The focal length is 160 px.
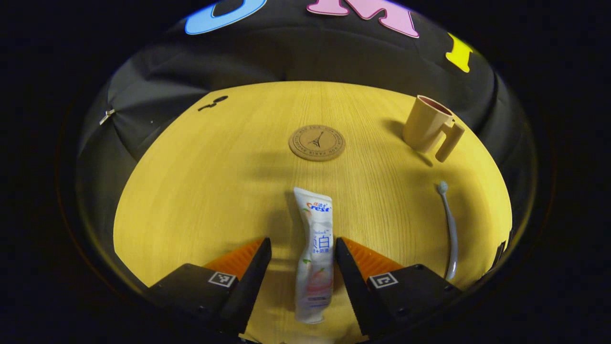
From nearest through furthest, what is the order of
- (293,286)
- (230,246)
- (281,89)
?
(293,286), (230,246), (281,89)

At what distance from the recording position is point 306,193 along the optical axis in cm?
15.2

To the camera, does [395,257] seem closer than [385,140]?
Yes

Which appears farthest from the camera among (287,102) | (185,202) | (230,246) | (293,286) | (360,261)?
(287,102)

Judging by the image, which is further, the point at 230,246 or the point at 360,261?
the point at 230,246

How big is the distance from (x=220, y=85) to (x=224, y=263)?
666mm

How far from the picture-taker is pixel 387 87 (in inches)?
16.08

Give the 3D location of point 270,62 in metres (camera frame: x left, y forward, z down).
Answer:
(0.117, 0.371, -0.433)

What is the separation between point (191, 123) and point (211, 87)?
0.293 meters

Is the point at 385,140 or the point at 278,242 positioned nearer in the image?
the point at 278,242

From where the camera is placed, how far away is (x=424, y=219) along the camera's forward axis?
152 mm

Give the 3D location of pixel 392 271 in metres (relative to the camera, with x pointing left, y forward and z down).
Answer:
(-0.056, 0.068, 0.070)

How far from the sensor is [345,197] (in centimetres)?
18.1

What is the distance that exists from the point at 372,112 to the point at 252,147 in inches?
11.39

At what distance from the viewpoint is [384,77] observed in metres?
0.370

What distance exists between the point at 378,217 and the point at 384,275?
107 mm

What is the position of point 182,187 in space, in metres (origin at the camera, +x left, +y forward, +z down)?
(0.197, 0.188, 0.021)

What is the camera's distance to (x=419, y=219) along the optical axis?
0.154 m

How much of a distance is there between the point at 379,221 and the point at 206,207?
0.221 m

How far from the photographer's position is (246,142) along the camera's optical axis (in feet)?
0.810

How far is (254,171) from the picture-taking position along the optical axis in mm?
208

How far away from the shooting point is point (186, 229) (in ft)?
0.483

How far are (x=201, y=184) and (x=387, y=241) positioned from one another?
0.266 metres
